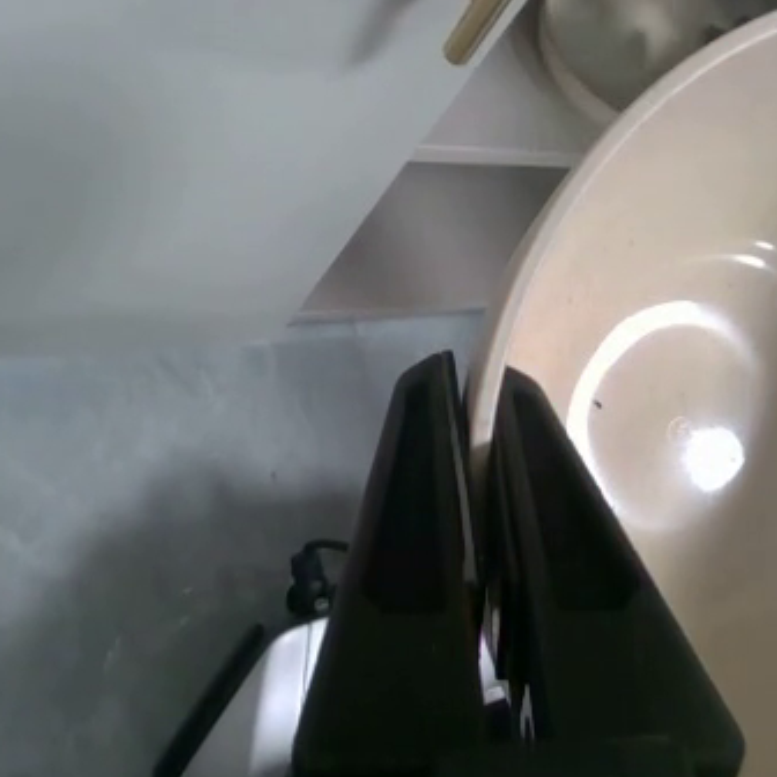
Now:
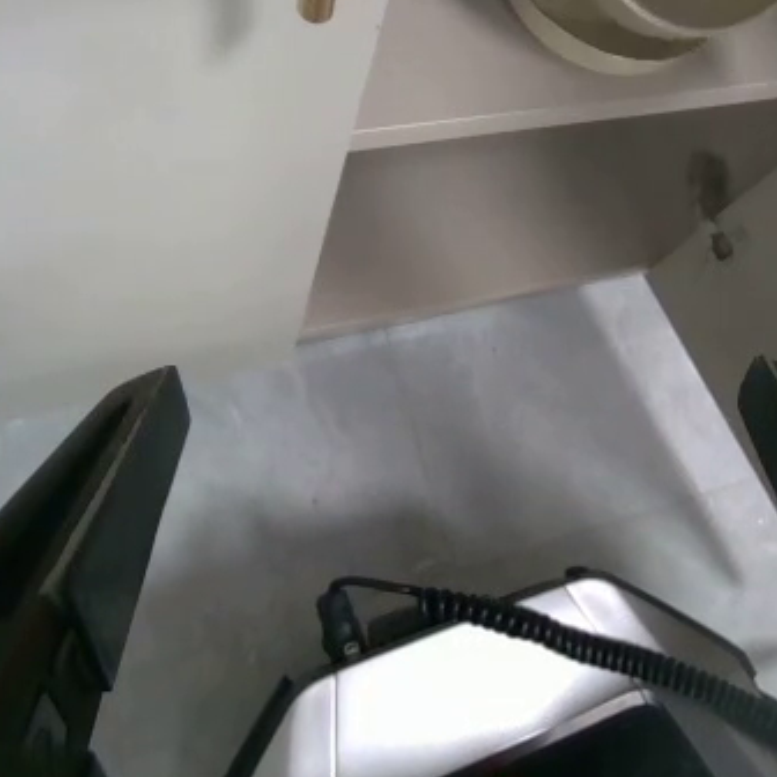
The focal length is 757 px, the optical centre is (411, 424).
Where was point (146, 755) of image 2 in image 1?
[87, 700]
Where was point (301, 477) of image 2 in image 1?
[263, 451]
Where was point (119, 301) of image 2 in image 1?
[158, 260]
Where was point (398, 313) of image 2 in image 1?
[382, 309]
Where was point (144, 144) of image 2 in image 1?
[252, 128]
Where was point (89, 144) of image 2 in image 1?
[208, 120]
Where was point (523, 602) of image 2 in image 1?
hidden
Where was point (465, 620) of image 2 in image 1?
hidden
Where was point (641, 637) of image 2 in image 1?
hidden
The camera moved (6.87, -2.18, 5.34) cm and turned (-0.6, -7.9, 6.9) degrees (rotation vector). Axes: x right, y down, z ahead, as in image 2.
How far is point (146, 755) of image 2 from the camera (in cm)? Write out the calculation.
Same point in image 1: (87, 700)
Lens distortion: small
With the camera's turn undone = (87, 700) rotated by (0.6, 7.9, -6.9) degrees = (238, 708)
Parallax in x = 238 - 146 = 92 px
Pixels from centre = 238 - 411 = -173 px
Depth = (focal length * move right - pixels from centre * move ahead) / parallax = (757 * 6.87 - (-173) * 5.34) / 92 = (5200.59 - (-923.82)) / 92 = 6124.41 / 92 = 66.6 cm
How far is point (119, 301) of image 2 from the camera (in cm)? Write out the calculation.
Same point in image 1: (158, 260)
Lens distortion: small
With the camera's turn undone = (158, 260) rotated by (0.6, 7.9, -6.9) degrees = (252, 282)
Parallax in x = 252 - 119 = 133 px
Pixels from centre = 252 - 411 = -159 px
Depth = (focal length * move right - pixels from centre * move ahead) / parallax = (757 * 6.87 - (-159) * 5.34) / 133 = (5200.59 - (-849.06)) / 133 = 6049.65 / 133 = 45.5 cm
